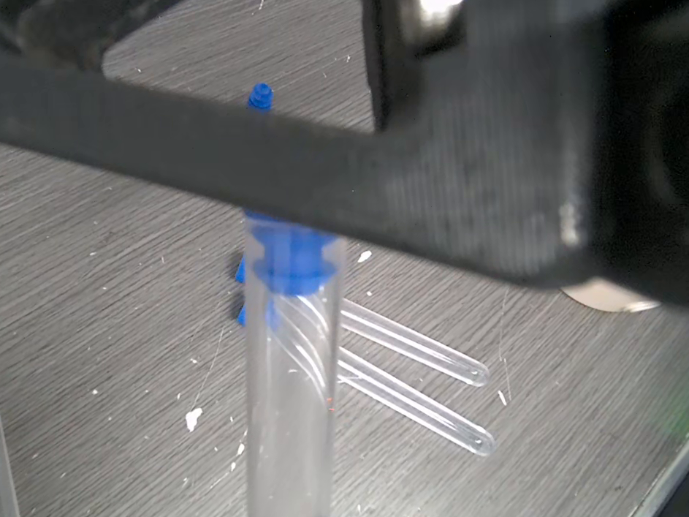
- Estimate the camera's range to point [622, 348]. I need it in mm. Tell me briefly.
- About 366 millimeters.
- What is the distance between the camera and point [176, 268], in mm? Tell me briefly.
- 262 millimeters from the camera.
- In terms of depth, which comes first from the camera: point [207, 404] or point [568, 368]? Tell me briefly.
- Point [207, 404], it seems.
- Which one is closer up, point [56, 448] or point [23, 49]? Answer in a sentence.
- Point [23, 49] is nearer the lens.
- Camera distance of point [442, 476], in mm? Tell me briefly.
- Maybe 279 millimeters.
- distance from point [622, 348] to point [207, 404], in mm? Tell me briefly.
- Roughly 286 millimeters.
